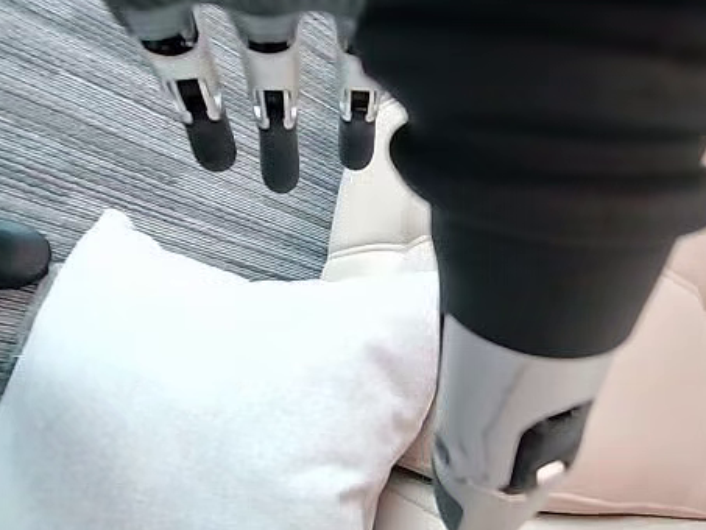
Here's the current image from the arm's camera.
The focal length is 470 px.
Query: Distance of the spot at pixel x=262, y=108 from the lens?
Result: 165 mm
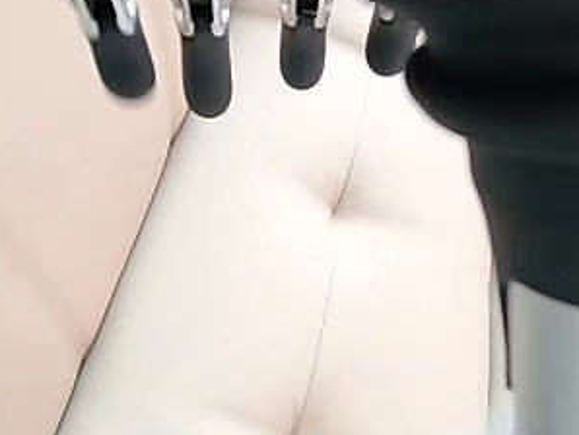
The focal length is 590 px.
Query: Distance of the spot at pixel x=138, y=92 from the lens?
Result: 168 mm
